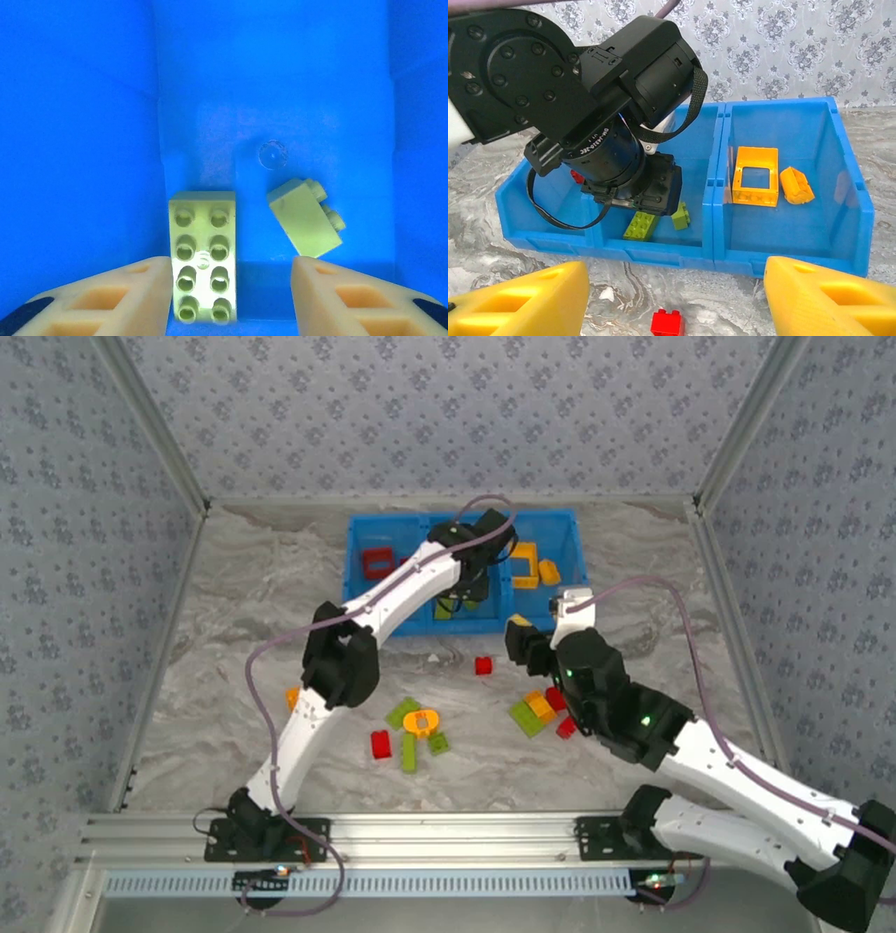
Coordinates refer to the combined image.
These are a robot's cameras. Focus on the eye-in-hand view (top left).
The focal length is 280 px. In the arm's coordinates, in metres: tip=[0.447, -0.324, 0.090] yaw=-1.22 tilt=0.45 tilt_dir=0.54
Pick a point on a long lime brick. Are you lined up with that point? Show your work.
Long lime brick: pixel (203, 256)
Where the gripper would land: (239, 239)
Error right in the picture ≈ -0.018 m
Error up in the picture ≈ -0.007 m
Picture right, in the arm's axes = (cos(yaw), sin(yaw)) = (cos(-1.22), sin(-1.22)) = (0.344, -0.939)
Picture up, in the arm's axes = (-sin(yaw), cos(yaw)) = (0.939, 0.344)
Move = error right × picture right + error up × picture up = -0.018 × (0.344, -0.939) + (-0.007) × (0.939, 0.344) = (-0.013, 0.014) m
Target = tip + move = (0.447, -0.324) + (-0.013, 0.014) = (0.434, -0.310) m
Distance to move = √((-0.013)² + 0.014²) = 0.019 m
Lined up (within 0.02 m)? 0.019 < 0.02, so yes
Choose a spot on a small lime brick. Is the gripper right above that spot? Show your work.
Small lime brick: pixel (305, 224)
Where the gripper would land: (239, 239)
Error right in the picture ≈ 0.029 m
Error up in the picture ≈ 0.011 m
Picture right, in the arm's axes = (cos(yaw), sin(yaw)) = (cos(-1.22), sin(-1.22)) = (0.344, -0.939)
Picture up, in the arm's axes = (-sin(yaw), cos(yaw)) = (0.939, 0.344)
Move = error right × picture right + error up × picture up = 0.029 × (0.344, -0.939) + 0.011 × (0.939, 0.344) = (0.020, -0.023) m
Target = tip + move = (0.447, -0.324) + (0.020, -0.023) = (0.467, -0.347) m
Distance to move = √(0.020² + (-0.023)²) = 0.030 m
Lined up (within 0.02 m)? 0.030 ≥ 0.02, so no
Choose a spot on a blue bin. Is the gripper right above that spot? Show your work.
Blue bin: pixel (84, 105)
Where the gripper would land: (239, 239)
Error right in the picture ≈ -0.049 m
Error up in the picture ≈ 0.056 m
Picture right, in the arm's axes = (cos(yaw), sin(yaw)) = (cos(-1.22), sin(-1.22)) = (0.344, -0.939)
Picture up, in the arm's axes = (-sin(yaw), cos(yaw)) = (0.939, 0.344)
Move = error right × picture right + error up × picture up = -0.049 × (0.344, -0.939) + 0.056 × (0.939, 0.344) = (0.036, 0.065) m
Target = tip + move = (0.447, -0.324) + (0.036, 0.065) = (0.483, -0.259) m
Distance to move = √(0.036² + 0.065²) = 0.074 m
Lined up (within 0.02 m)? 0.074 ≥ 0.02, so no
